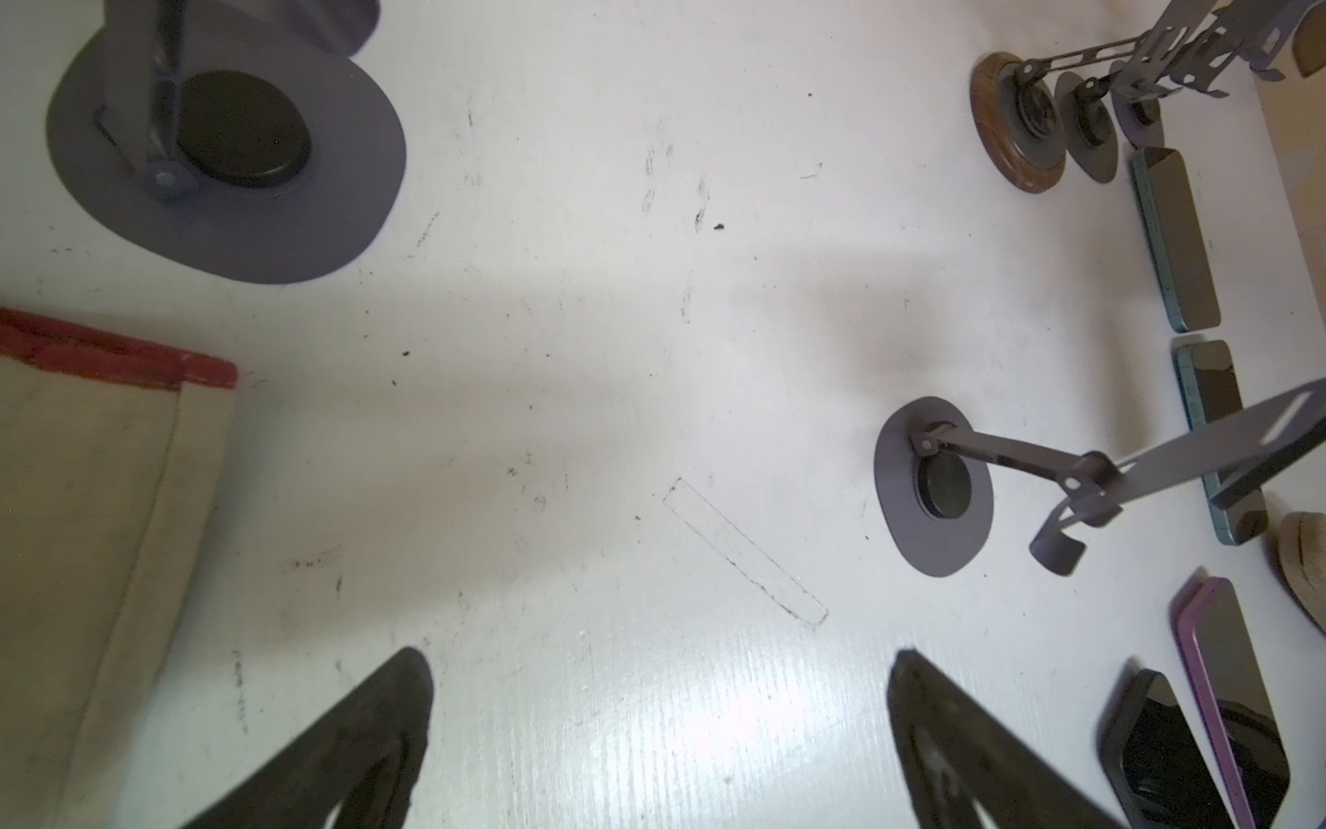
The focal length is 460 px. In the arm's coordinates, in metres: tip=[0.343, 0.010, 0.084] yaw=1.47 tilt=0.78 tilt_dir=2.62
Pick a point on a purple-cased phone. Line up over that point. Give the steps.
Purple-cased phone: pixel (1185, 626)
Where the gripper would land: (573, 616)
Error right in the image ≈ 0.414 m
Error up in the image ≈ -0.033 m
Image right, in the arm's axes = (cos(yaw), sin(yaw)) = (cos(1.47), sin(1.47)) = (0.101, 0.995)
Image up, in the arm's axes = (-sin(yaw), cos(yaw)) = (-0.995, 0.101)
Move = error right × image right + error up × image up = 0.414 × (0.101, 0.995) + (-0.033) × (-0.995, 0.101) = (0.075, 0.409) m
Goal = tip + move = (0.343, 0.010) + (0.075, 0.409) = (0.418, 0.419) m
Length of the move = √(0.075² + 0.409²) = 0.416 m
Lined up to begin with (within 0.02 m)? 0.416 ≥ 0.02, so no
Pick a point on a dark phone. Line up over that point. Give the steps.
Dark phone: pixel (1157, 772)
Where the gripper would land: (573, 616)
Error right in the image ≈ 0.346 m
Error up in the image ≈ -0.103 m
Image right, in the arm's axes = (cos(yaw), sin(yaw)) = (cos(1.47), sin(1.47)) = (0.101, 0.995)
Image up, in the arm's axes = (-sin(yaw), cos(yaw)) = (-0.995, 0.101)
Move = error right × image right + error up × image up = 0.346 × (0.101, 0.995) + (-0.103) × (-0.995, 0.101) = (0.137, 0.334) m
Goal = tip + move = (0.343, 0.010) + (0.137, 0.334) = (0.480, 0.344) m
Length of the move = √(0.137² + 0.334²) = 0.361 m
Lined up to begin with (within 0.02 m)? 0.361 ≥ 0.02, so no
